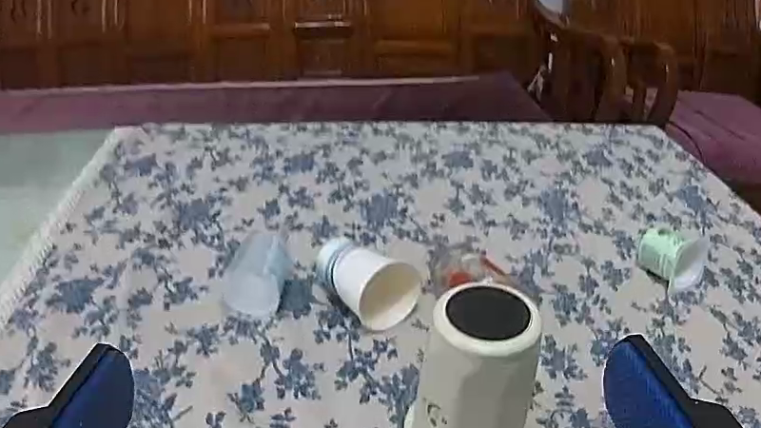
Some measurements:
1. Judging by the image, how wide do you think the white paper cup near (380, 287) is? (in metres)
0.06 m
2. Roughly how long would you say the white paper cup near (380, 287) is? (in metres)
0.10 m
3. What's the camera depth reading for the green-and-white cup near (675, 257)? (in metres)
0.56 m
4. Distance from the green-and-white cup near (675, 257) to the white paper cup near (380, 287)? (in metres)
0.32 m
